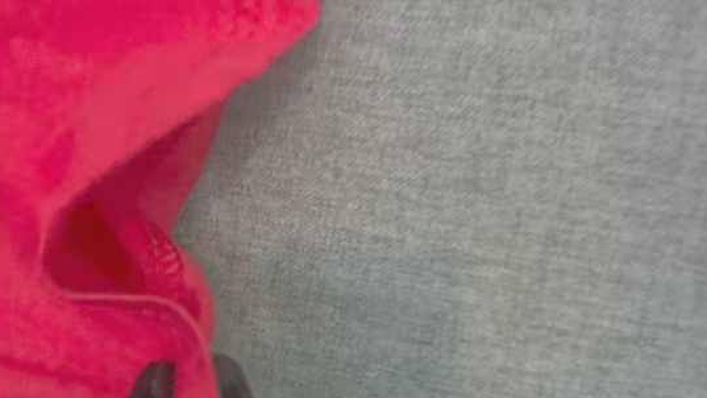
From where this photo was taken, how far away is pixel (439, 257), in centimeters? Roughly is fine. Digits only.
13

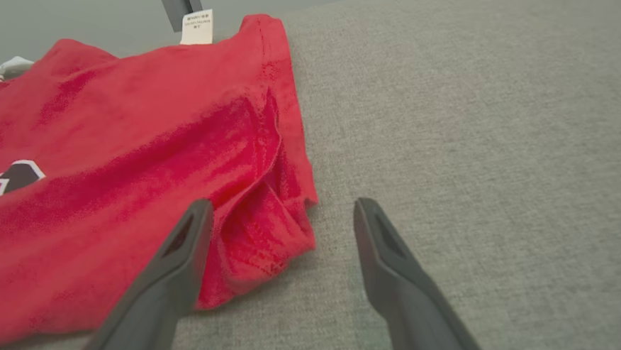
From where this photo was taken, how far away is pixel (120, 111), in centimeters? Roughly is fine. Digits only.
19

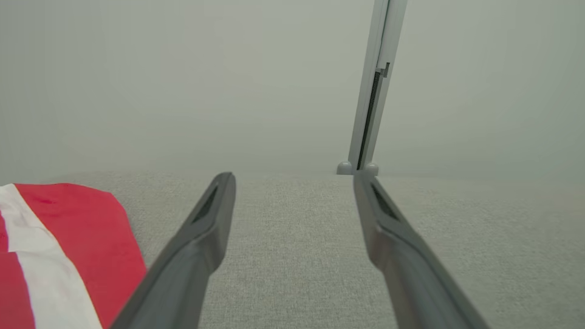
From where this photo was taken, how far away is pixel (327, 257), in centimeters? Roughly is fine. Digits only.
28

